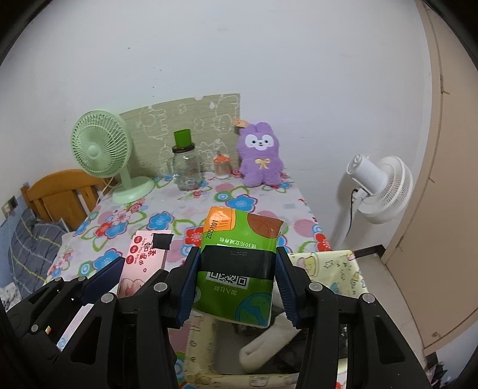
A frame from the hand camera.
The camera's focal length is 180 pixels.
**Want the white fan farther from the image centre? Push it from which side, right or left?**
left

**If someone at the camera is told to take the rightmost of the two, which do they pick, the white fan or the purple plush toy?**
the white fan

